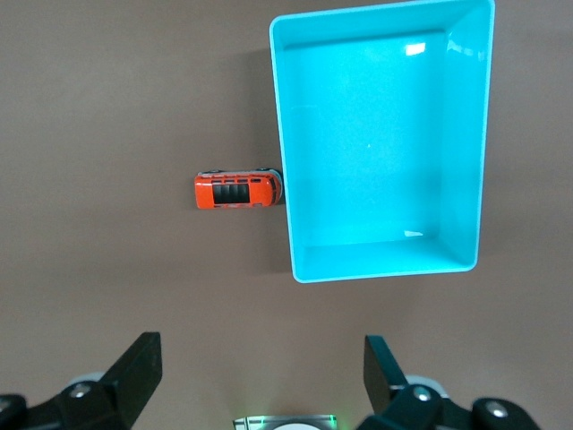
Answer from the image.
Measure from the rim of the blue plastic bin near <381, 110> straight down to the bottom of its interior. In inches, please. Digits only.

4

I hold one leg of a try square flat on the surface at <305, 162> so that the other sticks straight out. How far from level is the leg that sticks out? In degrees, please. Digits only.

89

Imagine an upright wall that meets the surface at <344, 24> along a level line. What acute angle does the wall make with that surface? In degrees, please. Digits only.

3

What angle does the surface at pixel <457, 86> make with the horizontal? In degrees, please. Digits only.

89

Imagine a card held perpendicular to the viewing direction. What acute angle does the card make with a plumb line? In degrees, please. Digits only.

73

